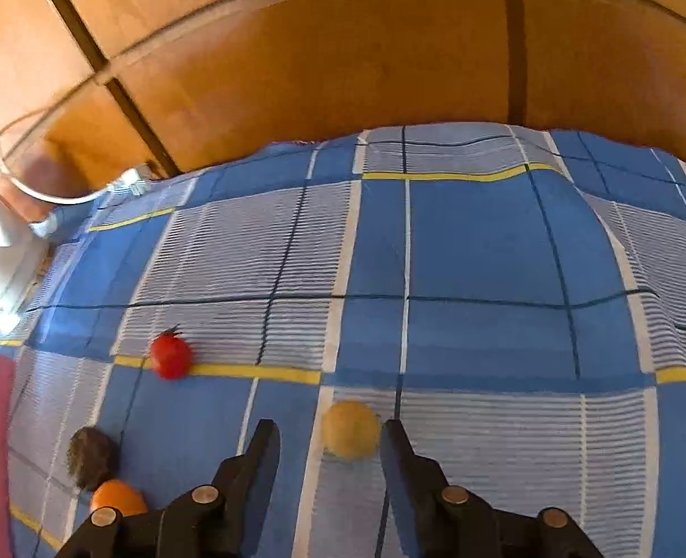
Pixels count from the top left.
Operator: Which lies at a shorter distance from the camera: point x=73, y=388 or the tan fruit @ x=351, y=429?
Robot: tan fruit @ x=351, y=429
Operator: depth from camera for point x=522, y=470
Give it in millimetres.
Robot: 122
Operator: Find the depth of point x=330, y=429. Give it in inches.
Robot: 5.6
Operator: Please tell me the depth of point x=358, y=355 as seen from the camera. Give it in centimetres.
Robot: 17.4
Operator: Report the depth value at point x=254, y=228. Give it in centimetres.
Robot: 25.4
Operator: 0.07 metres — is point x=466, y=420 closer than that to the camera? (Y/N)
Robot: N
